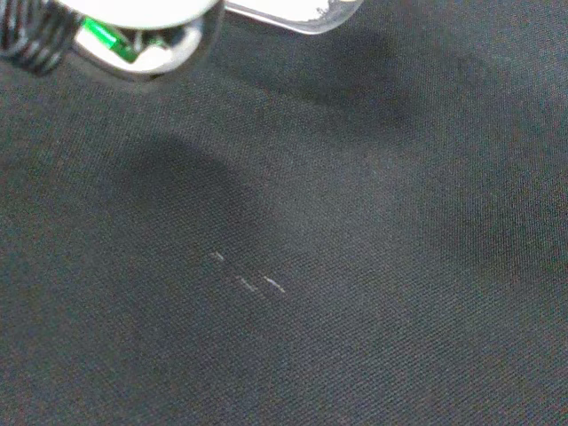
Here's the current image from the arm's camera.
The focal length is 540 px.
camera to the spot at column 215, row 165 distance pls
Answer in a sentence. The spot at column 215, row 165 has a depth from the camera of 13.8 cm.
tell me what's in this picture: a dark woven fabric-like surface with a few small pale marks on it, plus a rounded white and green part, a black ridged piece and the edge of a clear container along the top.
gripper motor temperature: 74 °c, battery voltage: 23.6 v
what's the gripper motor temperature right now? 74 °c
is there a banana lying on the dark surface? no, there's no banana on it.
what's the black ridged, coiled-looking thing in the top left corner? it looks like a black coiled cable or ribbed part, only partly in view.
